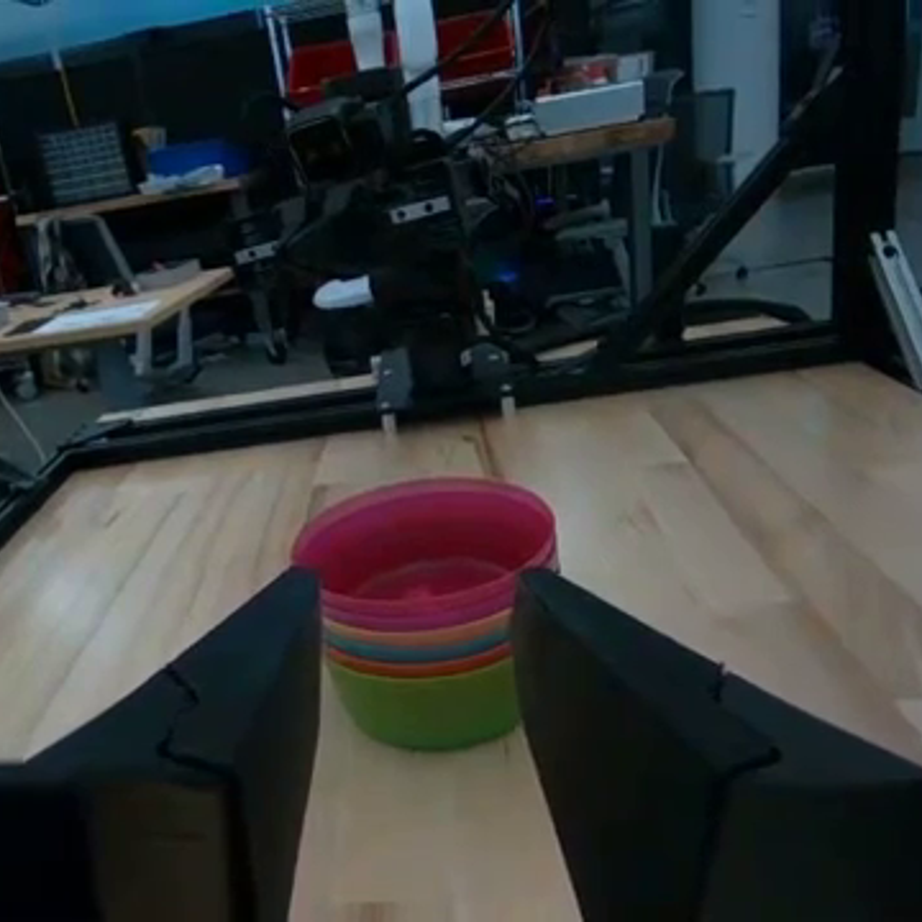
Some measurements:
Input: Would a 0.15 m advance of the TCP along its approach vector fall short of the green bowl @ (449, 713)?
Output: yes
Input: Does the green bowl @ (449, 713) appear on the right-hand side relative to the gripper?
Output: yes
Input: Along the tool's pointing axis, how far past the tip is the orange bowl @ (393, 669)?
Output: 193 mm
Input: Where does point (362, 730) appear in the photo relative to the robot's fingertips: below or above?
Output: below
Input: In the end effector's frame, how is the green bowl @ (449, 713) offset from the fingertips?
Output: 28 mm right; 158 mm down; 193 mm forward
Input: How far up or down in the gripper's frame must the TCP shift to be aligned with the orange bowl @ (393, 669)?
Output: 136 mm down
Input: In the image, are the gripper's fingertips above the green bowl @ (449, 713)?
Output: yes
